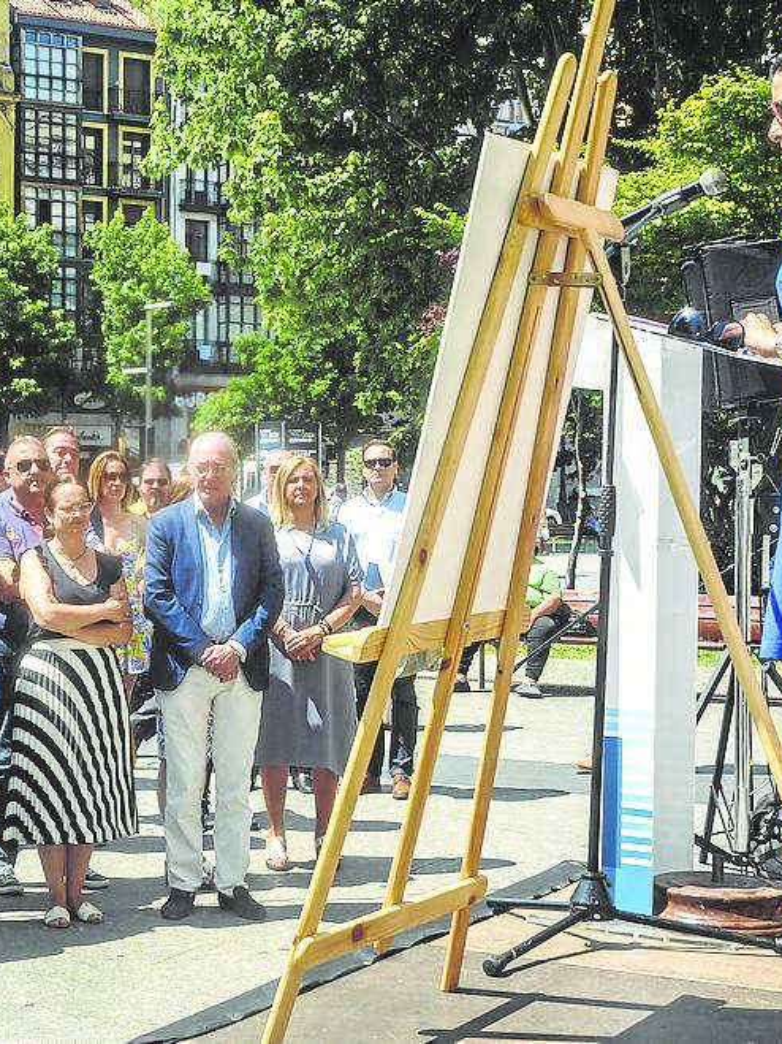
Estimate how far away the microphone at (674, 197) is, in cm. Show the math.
Opposite edges: (623, 227), (727, 175)
Actual size across the view ≈ 31.7 cm
Apparent size = √((727 − 623)² + (227 − 175)²) = 116 px
Focal length ≈ 1840 px
Depth = focal length × actual size / apparent size = 1840 × 31.7 / 116 = 502.8 cm
